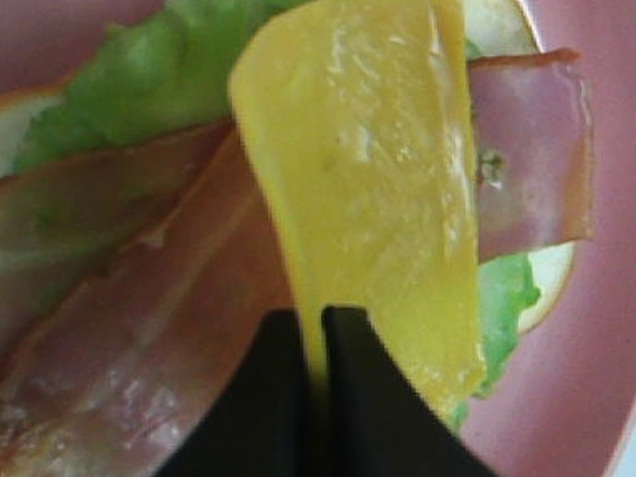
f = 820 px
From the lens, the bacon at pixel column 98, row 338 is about 13 cm away.
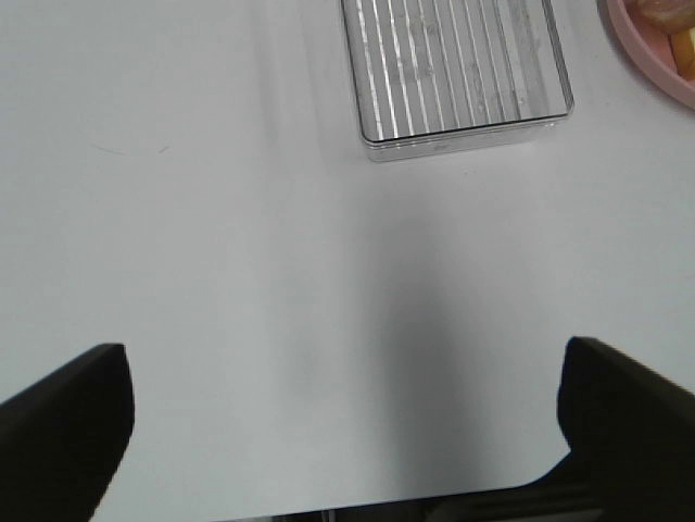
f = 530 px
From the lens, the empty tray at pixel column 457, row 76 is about 40 cm away.
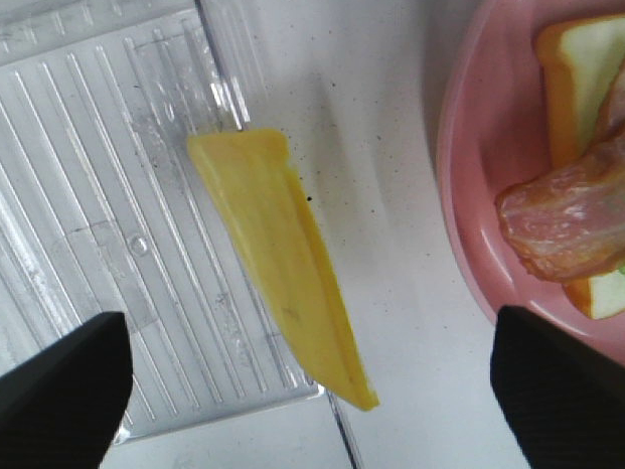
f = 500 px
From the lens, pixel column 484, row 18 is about 17 cm away.
